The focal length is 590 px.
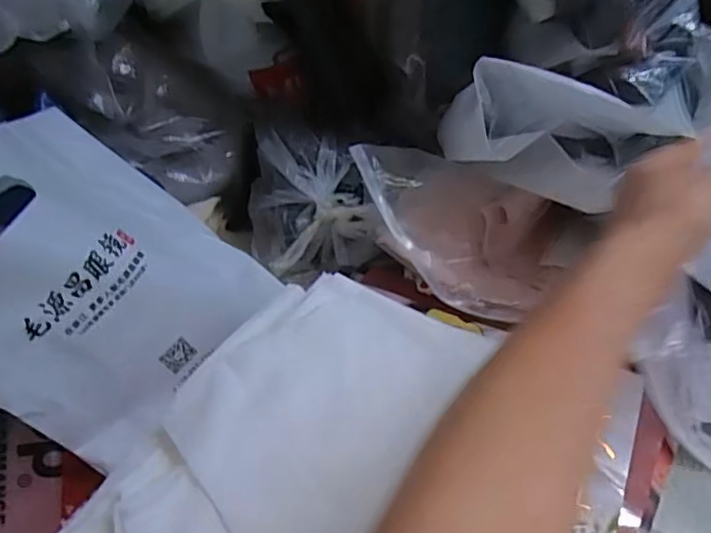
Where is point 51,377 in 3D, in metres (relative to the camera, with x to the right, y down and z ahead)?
(-0.213, 0.078, 0.410)

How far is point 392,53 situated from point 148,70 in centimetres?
24.1

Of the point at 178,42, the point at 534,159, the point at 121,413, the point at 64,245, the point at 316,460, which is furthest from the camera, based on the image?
the point at 178,42

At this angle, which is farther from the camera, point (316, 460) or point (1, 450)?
point (1, 450)

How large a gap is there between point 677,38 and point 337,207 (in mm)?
335

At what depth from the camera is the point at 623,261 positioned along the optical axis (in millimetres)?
310

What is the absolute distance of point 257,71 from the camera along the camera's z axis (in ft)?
2.051

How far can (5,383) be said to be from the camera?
1.274ft

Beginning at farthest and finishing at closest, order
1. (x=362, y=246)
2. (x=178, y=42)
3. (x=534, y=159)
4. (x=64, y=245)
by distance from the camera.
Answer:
1. (x=178, y=42)
2. (x=362, y=246)
3. (x=534, y=159)
4. (x=64, y=245)

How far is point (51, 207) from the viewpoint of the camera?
1.333ft

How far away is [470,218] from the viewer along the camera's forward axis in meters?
0.549

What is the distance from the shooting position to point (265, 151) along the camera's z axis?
601mm

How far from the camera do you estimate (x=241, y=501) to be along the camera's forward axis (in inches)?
12.30

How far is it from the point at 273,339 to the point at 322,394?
5.2cm

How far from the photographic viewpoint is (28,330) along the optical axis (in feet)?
1.280

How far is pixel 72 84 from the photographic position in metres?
0.596

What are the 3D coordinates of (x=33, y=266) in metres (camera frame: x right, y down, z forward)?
(-0.211, 0.000, 0.384)

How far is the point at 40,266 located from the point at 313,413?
205 millimetres

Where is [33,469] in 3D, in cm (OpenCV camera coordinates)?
(-23.9, 15.1, 43.4)

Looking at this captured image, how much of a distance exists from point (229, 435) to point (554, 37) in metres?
0.435

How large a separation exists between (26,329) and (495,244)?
1.281 feet

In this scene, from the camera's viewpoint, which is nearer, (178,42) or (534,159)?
(534,159)
